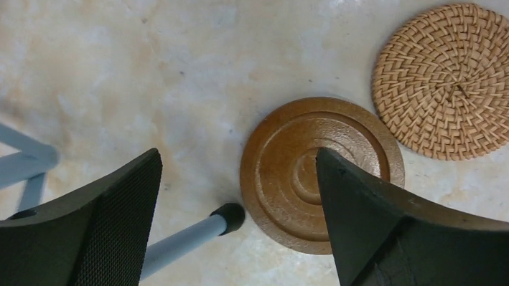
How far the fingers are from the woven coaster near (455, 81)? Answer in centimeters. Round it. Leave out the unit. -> 15
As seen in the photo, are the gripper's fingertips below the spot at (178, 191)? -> no
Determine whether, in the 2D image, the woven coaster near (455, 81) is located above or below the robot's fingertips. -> above
